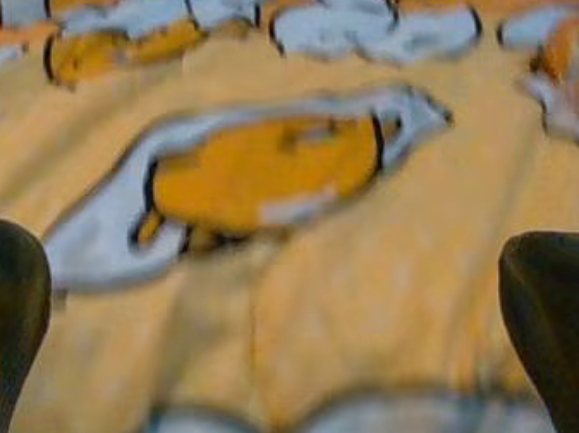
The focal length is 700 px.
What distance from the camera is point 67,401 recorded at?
11.85 inches

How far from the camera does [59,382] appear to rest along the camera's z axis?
0.303 m

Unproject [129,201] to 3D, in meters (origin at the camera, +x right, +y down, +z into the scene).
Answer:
(-0.085, -0.008, 0.365)

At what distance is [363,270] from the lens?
338 mm

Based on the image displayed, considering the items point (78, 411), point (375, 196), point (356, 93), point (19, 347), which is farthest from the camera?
point (356, 93)

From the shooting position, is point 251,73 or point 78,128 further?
point 251,73

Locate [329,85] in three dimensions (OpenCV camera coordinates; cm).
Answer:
(2.6, -9.0, 48.3)

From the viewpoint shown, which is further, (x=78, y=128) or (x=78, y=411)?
(x=78, y=128)

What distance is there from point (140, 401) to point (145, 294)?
48 millimetres

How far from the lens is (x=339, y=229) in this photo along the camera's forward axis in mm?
358

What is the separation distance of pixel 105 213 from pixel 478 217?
190 mm

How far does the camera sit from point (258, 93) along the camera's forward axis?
18.60 inches

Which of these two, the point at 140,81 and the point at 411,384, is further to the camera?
the point at 140,81

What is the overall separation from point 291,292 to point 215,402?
0.061 metres

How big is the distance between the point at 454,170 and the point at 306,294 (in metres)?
0.123

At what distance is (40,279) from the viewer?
0.323ft

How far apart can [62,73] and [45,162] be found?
126 mm

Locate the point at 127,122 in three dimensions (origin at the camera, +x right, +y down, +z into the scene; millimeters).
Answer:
(-101, -58, 430)

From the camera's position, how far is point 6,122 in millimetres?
427

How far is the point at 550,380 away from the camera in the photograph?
0.098 metres

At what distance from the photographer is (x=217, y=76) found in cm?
49.7

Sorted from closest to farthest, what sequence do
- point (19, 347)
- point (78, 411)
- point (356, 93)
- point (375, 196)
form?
point (19, 347), point (78, 411), point (375, 196), point (356, 93)

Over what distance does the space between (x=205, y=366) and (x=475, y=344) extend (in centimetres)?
11.7
